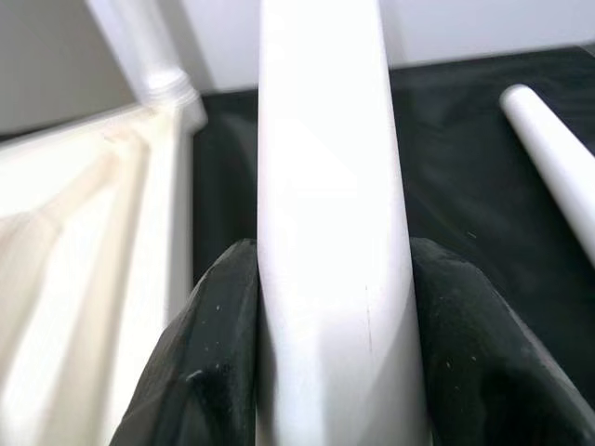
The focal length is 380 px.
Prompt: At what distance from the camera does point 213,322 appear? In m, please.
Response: I'd say 0.06 metres.

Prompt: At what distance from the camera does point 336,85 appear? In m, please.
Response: I'd say 0.09 metres.

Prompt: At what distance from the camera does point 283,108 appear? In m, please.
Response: I'd say 0.09 metres.

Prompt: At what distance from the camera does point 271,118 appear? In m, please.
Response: I'd say 0.09 metres.

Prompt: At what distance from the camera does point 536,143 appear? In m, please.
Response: I'd say 0.28 metres.

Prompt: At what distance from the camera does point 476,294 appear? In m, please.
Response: I'd say 0.06 metres.

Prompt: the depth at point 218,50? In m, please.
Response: Somewhere near 0.42 metres.

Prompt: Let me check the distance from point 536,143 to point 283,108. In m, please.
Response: About 0.27 metres, straight-line.

